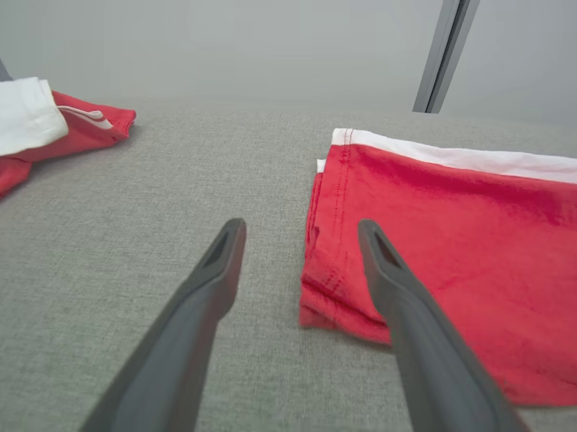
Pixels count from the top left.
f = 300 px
Could you estimate how far the surface at (369, 185) is from the camera (centimetres)? No need to be exact.
21
Range to the surface at (528, 411) (centimetres)? No need to be exact.
12
I want to know how far the surface at (149, 318) is from the camera. Report lengths in centimetres. No need to be exact.
16
Calculate the distance from the surface at (252, 179) to the surface at (149, 318). Report lengths in centimetres. No need to be exact.
12
Can you tell how far the surface at (252, 179) is from the camera (centimetres)? No need to be exact.
23
